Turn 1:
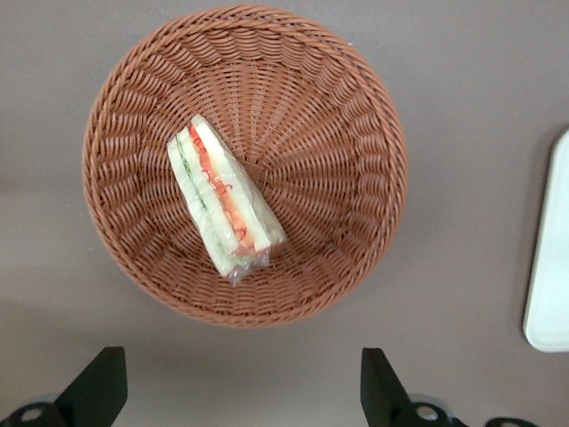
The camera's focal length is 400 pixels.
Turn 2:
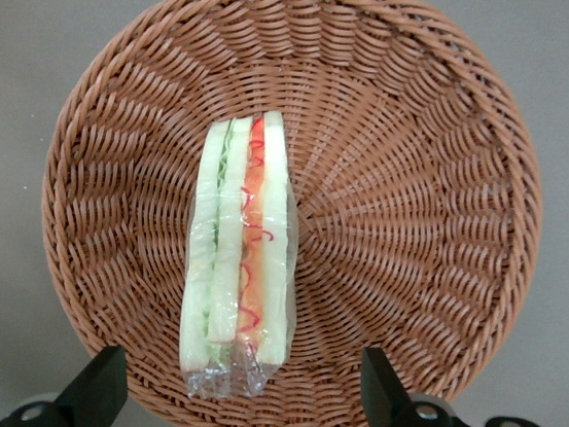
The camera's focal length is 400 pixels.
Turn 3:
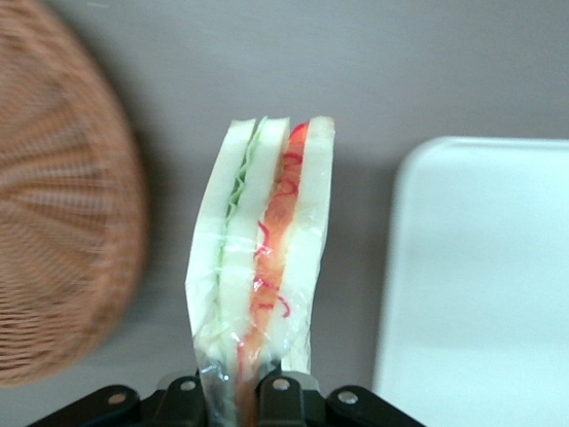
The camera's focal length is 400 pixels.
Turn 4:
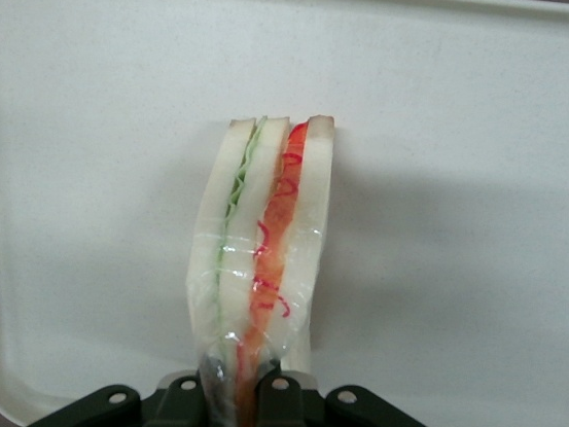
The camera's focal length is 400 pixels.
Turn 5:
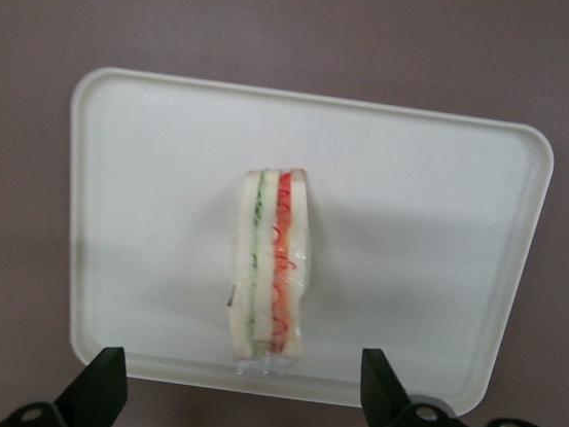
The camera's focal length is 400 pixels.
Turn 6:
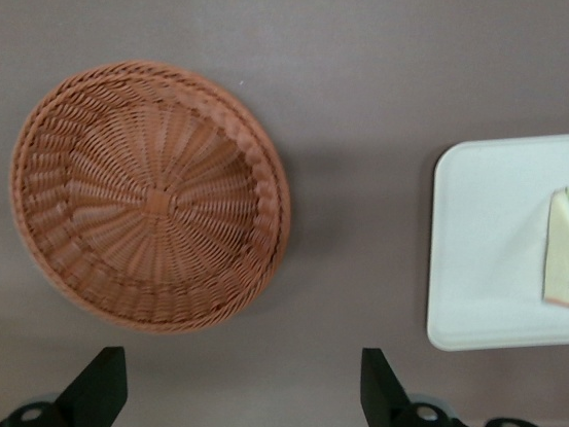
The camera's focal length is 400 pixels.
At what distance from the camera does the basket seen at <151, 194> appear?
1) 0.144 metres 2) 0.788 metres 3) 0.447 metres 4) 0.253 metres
3) 0.447 metres
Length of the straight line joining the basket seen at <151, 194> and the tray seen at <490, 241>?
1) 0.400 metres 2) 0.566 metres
1) 0.400 metres
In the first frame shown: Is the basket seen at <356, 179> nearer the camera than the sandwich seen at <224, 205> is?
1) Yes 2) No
2) No
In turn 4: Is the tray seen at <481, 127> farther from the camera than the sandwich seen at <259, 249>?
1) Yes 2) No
1) Yes
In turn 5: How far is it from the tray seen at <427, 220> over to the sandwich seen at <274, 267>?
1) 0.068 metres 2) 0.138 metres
2) 0.138 metres
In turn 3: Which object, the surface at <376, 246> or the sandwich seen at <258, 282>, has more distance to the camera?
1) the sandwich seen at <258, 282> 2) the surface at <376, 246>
2) the surface at <376, 246>
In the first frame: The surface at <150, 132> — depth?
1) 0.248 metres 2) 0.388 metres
2) 0.388 metres
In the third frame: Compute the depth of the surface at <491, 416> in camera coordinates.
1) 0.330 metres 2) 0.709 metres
1) 0.330 metres
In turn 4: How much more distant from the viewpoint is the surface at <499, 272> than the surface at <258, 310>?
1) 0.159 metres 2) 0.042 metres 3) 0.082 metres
3) 0.082 metres
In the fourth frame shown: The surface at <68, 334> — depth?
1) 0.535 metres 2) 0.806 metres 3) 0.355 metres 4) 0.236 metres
4) 0.236 metres
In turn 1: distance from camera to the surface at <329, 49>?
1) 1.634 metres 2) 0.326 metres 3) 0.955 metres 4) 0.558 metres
2) 0.326 metres
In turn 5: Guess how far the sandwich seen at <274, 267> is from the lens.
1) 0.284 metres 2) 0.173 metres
1) 0.284 metres
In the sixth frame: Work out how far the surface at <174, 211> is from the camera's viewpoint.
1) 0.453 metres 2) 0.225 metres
1) 0.453 metres
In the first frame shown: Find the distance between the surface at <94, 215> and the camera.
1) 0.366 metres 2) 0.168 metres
1) 0.366 metres
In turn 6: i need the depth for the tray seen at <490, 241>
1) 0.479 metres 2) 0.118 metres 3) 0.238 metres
1) 0.479 metres
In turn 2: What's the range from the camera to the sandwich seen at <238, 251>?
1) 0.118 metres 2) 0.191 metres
2) 0.191 metres
